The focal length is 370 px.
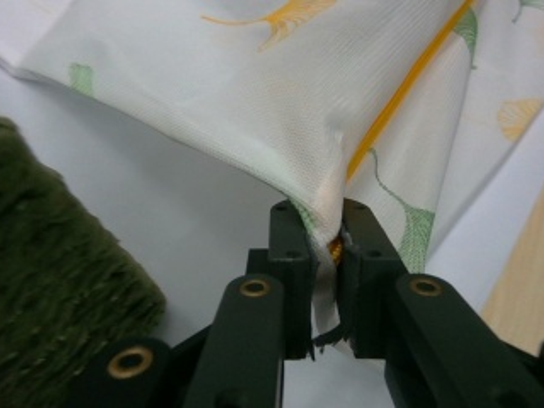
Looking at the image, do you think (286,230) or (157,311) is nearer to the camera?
(286,230)

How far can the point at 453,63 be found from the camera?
0.236 m

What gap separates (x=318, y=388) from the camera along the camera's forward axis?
0.151 metres

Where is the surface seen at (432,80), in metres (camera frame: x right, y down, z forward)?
(0.100, -0.077, 0.226)

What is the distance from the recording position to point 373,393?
0.151 metres

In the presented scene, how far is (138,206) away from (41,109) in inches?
3.38

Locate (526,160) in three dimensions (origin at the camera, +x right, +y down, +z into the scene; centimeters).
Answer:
(15.3, -2.6, 21.4)

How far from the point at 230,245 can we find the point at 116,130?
0.093 metres

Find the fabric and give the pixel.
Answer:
[252, 94]

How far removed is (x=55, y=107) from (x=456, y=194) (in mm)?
226

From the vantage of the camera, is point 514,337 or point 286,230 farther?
point 514,337

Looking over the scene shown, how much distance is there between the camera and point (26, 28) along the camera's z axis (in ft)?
0.780

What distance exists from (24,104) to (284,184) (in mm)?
184

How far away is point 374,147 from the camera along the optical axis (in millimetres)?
196

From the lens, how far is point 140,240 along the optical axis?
17.3 cm

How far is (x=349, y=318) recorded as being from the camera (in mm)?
81

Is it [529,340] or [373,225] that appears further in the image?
[529,340]

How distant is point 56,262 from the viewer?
8.3 cm
